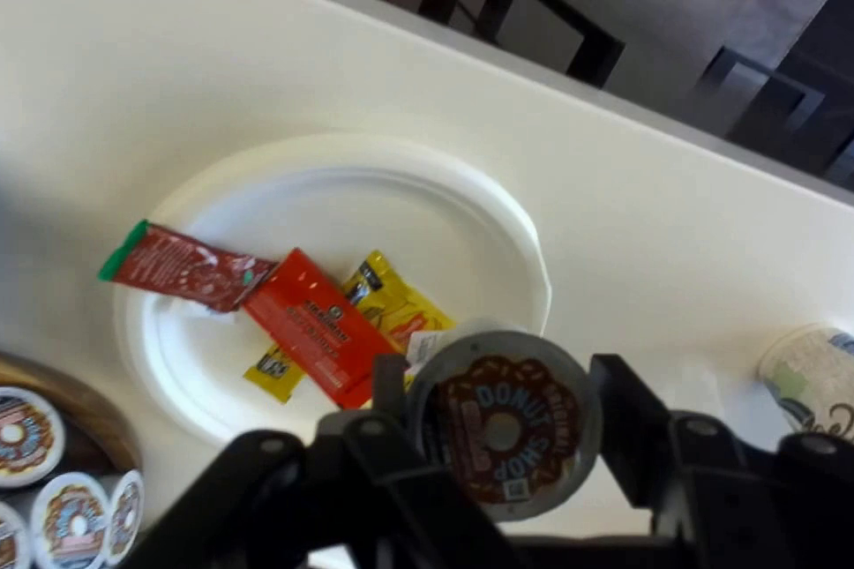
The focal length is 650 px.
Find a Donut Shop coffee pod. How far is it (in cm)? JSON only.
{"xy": [502, 402], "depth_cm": 15.5}
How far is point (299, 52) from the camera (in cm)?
26.0
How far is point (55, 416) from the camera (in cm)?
32.1
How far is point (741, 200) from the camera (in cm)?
34.6
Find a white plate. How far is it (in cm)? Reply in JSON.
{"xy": [338, 195], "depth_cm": 30.1}
